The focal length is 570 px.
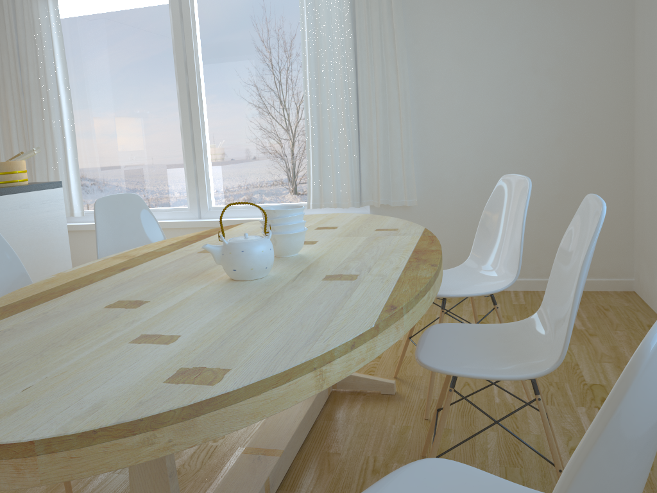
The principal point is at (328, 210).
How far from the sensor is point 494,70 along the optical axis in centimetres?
370

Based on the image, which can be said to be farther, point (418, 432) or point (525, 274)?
point (525, 274)

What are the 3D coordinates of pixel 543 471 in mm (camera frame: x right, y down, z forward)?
(684, 831, 1811)

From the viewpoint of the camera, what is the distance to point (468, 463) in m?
1.88

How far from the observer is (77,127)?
4.65 metres

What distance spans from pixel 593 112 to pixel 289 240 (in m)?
2.64

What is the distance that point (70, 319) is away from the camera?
128cm

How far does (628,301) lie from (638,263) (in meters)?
0.27

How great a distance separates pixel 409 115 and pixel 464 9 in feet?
2.49

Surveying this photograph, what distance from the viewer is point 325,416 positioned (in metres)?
2.26

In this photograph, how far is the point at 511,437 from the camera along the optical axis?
202 centimetres

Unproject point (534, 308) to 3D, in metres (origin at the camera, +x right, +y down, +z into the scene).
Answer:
(1.25, 0.59, 3.45)

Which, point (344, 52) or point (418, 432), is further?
point (344, 52)

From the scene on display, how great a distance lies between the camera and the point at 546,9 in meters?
3.58

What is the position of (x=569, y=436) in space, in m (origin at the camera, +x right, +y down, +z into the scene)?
(0.85, 0.80, 2.00)

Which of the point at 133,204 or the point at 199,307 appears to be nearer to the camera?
the point at 199,307

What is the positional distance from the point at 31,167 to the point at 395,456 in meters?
3.87

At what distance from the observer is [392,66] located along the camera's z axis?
12.5 feet

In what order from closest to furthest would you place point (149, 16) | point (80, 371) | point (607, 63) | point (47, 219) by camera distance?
1. point (80, 371)
2. point (47, 219)
3. point (607, 63)
4. point (149, 16)

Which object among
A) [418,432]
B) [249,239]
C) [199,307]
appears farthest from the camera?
[418,432]

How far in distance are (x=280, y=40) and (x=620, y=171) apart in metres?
2.47

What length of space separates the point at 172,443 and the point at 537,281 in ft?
11.2

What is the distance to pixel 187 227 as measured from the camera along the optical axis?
14.3 ft
